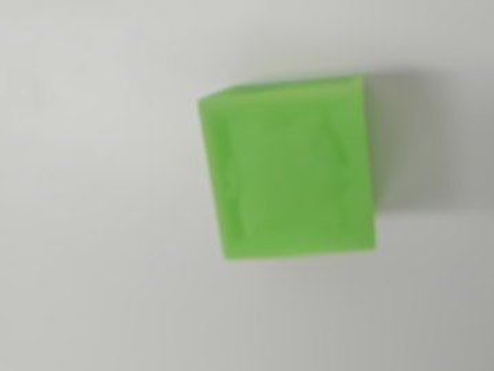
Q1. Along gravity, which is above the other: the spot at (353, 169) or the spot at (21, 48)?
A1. It's the spot at (353, 169).

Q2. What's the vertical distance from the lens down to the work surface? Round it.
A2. It's 11 inches up.

